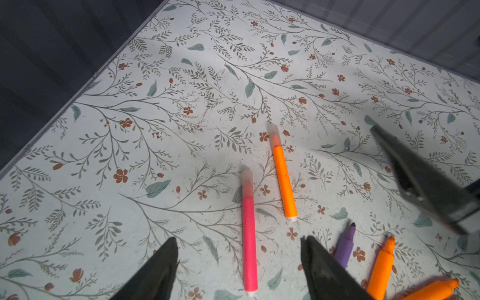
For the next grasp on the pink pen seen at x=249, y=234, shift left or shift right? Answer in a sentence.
It's right for the pink pen seen at x=249, y=234.
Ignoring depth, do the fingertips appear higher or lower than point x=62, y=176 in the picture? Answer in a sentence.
In the picture, the fingertips appear lower than point x=62, y=176.
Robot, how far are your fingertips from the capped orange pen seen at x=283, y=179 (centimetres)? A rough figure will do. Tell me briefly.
Roughly 16 centimetres.
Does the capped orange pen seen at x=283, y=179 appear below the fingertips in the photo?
No.
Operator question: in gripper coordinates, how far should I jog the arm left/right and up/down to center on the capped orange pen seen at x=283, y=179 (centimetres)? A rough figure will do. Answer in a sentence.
The gripper should go 6 centimetres right and 5 centimetres down.
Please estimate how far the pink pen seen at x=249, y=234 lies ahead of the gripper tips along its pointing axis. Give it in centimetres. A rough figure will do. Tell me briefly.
8 centimetres from the fingertips.
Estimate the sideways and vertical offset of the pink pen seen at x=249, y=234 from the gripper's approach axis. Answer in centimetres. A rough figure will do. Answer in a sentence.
The in-plane displacement from the gripper axis to the pink pen seen at x=249, y=234 amounts to 1 centimetre right and 9 centimetres down.
